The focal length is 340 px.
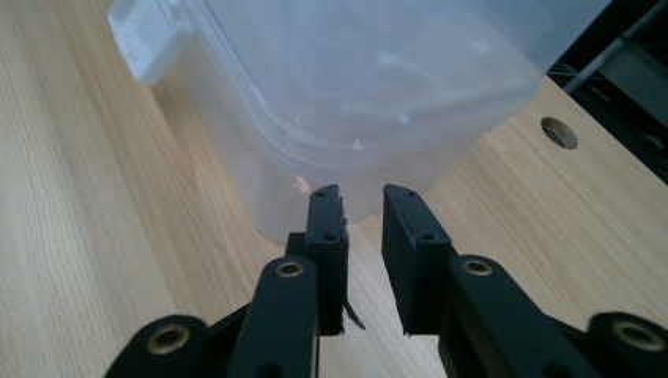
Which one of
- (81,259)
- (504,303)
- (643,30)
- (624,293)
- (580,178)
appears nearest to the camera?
(504,303)

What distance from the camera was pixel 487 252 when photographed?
0.917ft

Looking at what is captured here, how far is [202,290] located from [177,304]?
15 mm

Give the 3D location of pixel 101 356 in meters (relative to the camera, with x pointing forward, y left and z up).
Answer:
(0.173, 0.118, -0.086)

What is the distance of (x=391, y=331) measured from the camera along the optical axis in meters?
0.22

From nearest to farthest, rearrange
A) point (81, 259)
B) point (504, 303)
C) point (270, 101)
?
point (504, 303) < point (270, 101) < point (81, 259)

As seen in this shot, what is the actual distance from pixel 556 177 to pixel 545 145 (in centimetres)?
4.4

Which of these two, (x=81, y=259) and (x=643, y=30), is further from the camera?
(x=643, y=30)

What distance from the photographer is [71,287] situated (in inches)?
7.28

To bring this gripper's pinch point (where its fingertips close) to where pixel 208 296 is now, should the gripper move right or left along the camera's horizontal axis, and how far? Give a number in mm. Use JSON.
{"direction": "left", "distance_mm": 82}

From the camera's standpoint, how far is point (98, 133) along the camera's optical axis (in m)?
0.24

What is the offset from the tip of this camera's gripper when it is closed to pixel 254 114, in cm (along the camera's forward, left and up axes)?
(4.9, 4.6, 4.2)

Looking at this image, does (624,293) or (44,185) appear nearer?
(44,185)

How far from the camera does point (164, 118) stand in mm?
260

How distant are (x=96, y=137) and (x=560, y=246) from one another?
0.38 m

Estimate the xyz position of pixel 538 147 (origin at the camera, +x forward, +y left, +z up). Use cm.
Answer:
(37.4, -22.5, 4.6)

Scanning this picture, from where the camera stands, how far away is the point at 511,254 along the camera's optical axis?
28.5 cm

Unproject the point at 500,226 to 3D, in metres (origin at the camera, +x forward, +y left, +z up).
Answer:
(0.298, -0.146, -0.033)

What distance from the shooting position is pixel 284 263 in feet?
0.24

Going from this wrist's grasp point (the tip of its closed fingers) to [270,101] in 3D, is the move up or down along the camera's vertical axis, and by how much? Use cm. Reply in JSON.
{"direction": "up", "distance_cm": 4.7}

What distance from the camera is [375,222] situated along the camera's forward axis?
0.870 ft

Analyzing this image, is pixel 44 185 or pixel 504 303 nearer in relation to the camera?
pixel 504 303

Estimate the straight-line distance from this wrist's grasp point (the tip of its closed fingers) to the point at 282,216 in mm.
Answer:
106

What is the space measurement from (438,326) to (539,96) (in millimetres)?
451

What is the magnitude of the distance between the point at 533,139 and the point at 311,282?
1.290ft

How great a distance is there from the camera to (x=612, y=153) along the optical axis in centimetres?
41.0
